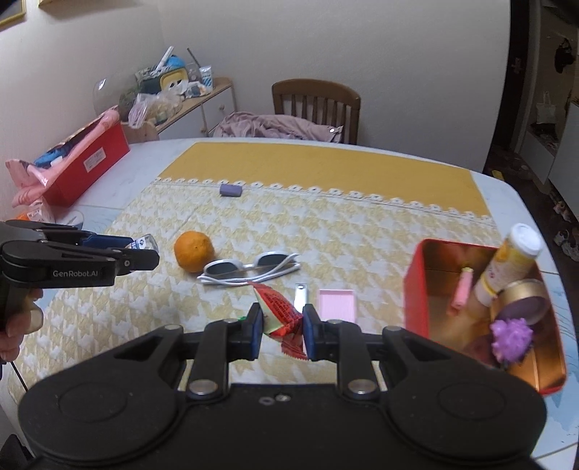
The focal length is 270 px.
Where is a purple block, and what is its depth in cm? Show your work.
Position in the image: (230, 190)
Opposite edges: (219, 189), (242, 191)
Apparent size = √((242 - 219)² + (191 - 189)²) = 23 px
True size ≈ 4.1 cm
Depth = focal length × true size / apparent size = 270 × 4.1 / 23 = 48.1 cm
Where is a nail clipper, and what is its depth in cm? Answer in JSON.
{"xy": [300, 295], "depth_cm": 30.7}
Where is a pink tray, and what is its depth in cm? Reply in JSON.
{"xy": [336, 303], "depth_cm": 29.9}
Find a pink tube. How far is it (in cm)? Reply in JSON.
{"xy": [461, 289], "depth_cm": 26.9}
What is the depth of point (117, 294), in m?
0.33
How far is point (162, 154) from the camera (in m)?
0.65
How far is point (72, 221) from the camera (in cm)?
49.3
